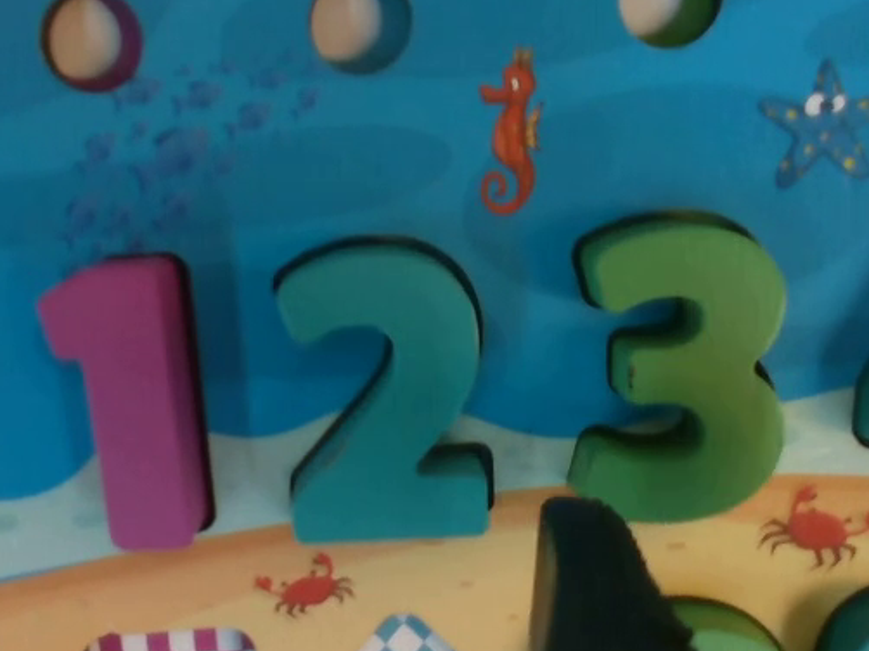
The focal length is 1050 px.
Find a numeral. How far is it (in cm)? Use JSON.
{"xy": [373, 482], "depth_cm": 13.7}
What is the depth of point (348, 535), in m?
0.14
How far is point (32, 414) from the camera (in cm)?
14.1
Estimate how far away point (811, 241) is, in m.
0.14
